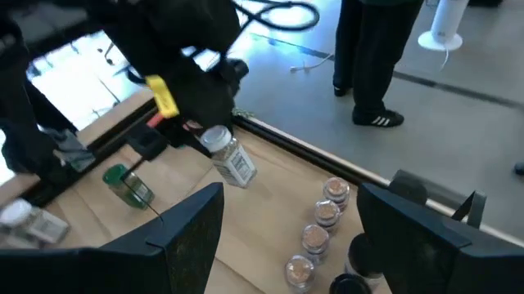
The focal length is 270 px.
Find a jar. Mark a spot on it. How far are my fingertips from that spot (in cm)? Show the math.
Where the fingertips would meet: at (293, 193), depth: about 10.9 cm
Jar: at (232, 160), depth: about 39.8 cm
Ahead = object depth - fingertip depth = 39.8 - 10.9 = 28.9 cm
Right of the fingertips: about -6.3 cm
Down from the fingertips: about 0.0 cm
Total distance = sqrt(ahead^2 + right^2 + down^2) = sqrt(28.9^2 + (-6.3)^2 + 0.0^2) = 29.6 cm
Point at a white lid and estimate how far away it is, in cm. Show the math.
Pixel: (215, 139)
Opposite edges: (206, 147), (226, 127)
Span in the image = sqrt((226 - 206)^2 + (147 - 127)^2) = 28 px
Physical span: about 4.1 cm
Distance from the camera = focal length * physical span / span in the image = 270 * 4.1 / 28 = 39.5 cm
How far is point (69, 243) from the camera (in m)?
0.531
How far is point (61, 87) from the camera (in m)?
2.511
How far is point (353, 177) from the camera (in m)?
0.508
